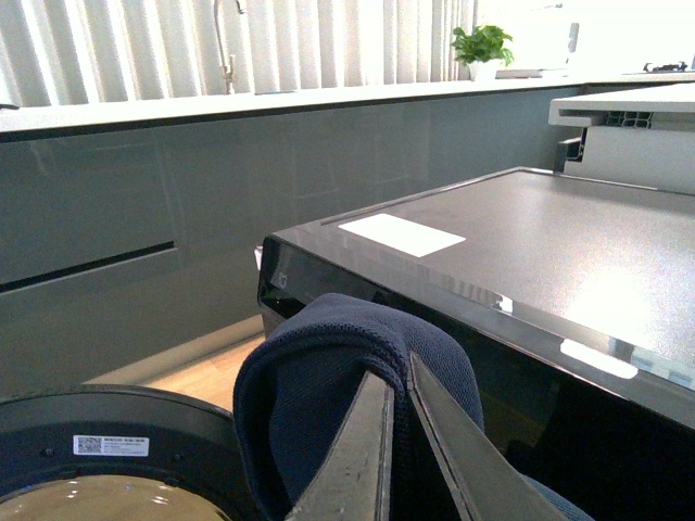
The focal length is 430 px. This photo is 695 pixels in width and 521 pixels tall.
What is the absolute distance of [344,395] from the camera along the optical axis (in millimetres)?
100

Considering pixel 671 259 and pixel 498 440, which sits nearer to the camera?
pixel 498 440

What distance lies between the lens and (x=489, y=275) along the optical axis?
0.379 metres

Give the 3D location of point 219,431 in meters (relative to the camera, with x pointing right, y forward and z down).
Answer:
(-0.150, 0.505, 0.195)

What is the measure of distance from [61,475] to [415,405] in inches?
21.24

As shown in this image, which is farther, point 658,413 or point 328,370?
point 658,413

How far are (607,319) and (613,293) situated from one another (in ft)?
0.161

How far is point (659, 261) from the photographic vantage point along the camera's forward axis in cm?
39.9

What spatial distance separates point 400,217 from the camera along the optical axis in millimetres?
542

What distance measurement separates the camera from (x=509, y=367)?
274mm

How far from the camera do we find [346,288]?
397 mm

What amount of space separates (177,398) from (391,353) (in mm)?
481

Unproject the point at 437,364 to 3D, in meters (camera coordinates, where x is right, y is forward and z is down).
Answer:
(0.023, 0.113, 0.026)

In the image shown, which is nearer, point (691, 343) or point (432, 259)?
point (691, 343)

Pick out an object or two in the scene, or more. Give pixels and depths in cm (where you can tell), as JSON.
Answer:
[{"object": "white label", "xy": [402, 232], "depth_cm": 48.9}, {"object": "potted plant", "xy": [483, 45]}]

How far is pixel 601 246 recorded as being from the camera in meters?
0.438

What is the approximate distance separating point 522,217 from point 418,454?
0.502 m

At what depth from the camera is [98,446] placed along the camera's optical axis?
473mm
